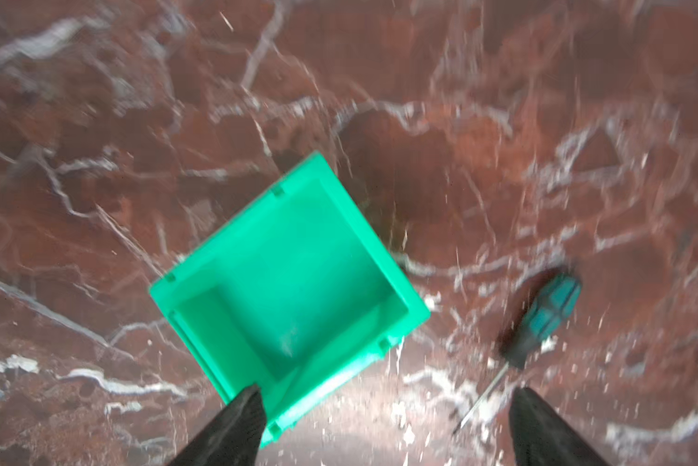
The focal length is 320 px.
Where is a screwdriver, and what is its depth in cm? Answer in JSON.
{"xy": [554, 302], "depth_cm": 24.6}
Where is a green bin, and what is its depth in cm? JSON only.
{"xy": [290, 302], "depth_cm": 28.0}
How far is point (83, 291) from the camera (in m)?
0.291
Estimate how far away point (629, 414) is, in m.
0.269
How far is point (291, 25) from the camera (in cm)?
27.5
